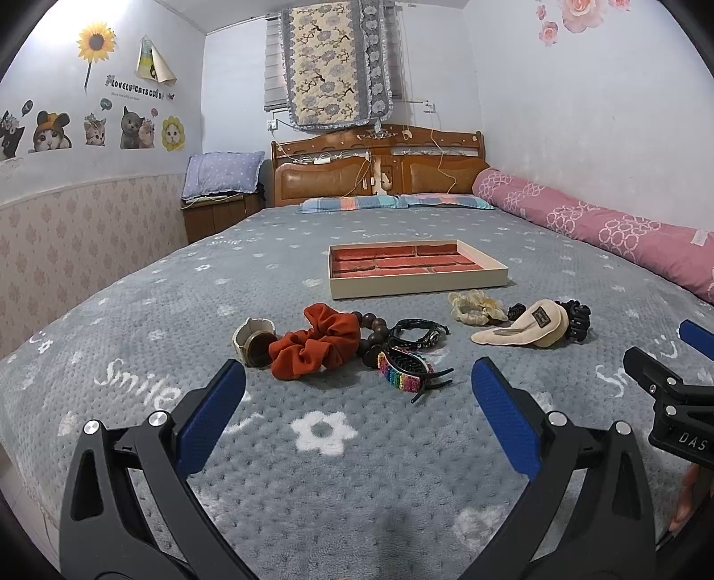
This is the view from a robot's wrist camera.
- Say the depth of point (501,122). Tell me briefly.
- Depth: 163 cm.
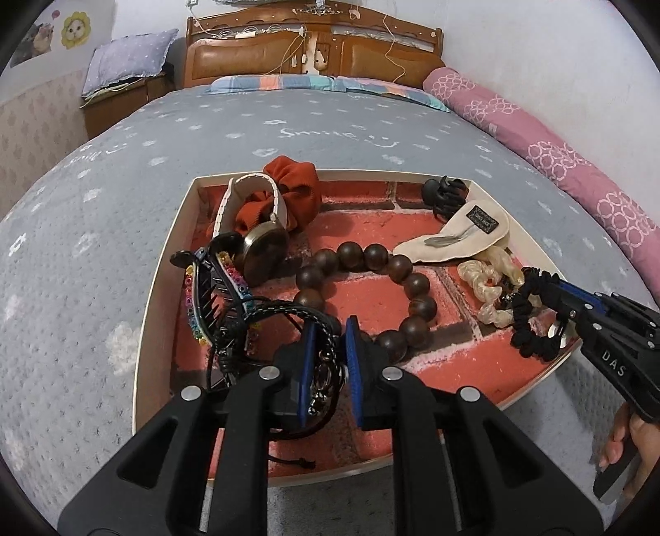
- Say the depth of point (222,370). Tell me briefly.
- Depth: 10 cm.
